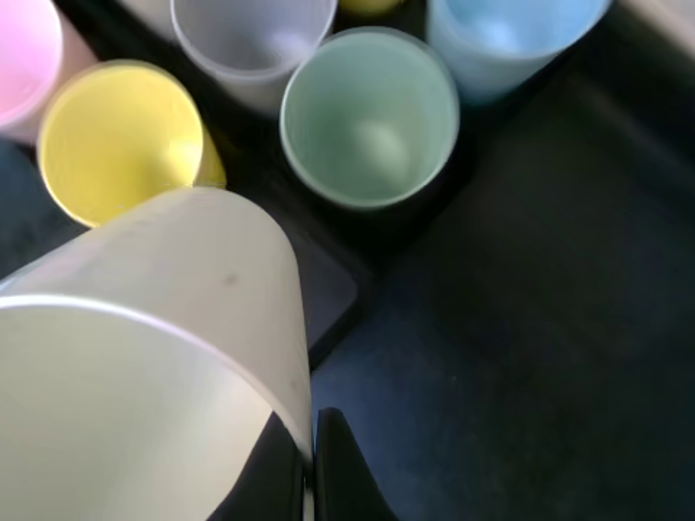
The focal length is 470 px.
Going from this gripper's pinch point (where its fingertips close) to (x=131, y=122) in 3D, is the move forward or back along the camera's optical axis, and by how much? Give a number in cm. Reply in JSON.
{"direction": "forward", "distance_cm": 13.5}

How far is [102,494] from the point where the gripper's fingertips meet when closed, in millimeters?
63

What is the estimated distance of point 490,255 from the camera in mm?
301

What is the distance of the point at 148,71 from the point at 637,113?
0.281 metres

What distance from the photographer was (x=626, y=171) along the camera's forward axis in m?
0.301

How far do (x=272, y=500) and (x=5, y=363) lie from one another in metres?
0.082

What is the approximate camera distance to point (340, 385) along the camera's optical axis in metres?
0.300

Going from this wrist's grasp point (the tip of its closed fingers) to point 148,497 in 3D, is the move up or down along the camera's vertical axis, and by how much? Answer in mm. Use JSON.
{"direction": "down", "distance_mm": 31}

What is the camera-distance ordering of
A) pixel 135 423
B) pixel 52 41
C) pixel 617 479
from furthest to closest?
pixel 617 479, pixel 52 41, pixel 135 423

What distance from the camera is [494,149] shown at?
303 mm

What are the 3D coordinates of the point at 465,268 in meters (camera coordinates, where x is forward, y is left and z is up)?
(0.301, -0.073, -0.005)

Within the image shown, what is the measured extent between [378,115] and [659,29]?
0.183 m

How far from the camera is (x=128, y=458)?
0.122m

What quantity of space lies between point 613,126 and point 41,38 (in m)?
0.327

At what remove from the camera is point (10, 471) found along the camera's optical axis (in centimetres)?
10.1

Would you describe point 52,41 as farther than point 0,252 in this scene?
No

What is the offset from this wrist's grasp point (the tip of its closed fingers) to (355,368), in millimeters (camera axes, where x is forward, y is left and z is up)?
(204, -12, -38)

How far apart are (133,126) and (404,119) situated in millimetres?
143

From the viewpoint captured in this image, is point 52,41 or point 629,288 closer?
point 52,41

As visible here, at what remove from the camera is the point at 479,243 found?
302mm

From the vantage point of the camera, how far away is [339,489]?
6.3 cm

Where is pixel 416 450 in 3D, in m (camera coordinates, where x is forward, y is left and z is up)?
(0.300, -0.043, -0.120)

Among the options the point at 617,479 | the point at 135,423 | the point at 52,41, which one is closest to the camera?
the point at 135,423

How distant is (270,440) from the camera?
7.5 centimetres

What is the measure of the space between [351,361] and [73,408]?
0.651 feet

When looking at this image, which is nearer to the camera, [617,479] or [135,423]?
[135,423]

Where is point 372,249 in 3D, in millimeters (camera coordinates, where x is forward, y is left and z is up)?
(302, -15, 7)
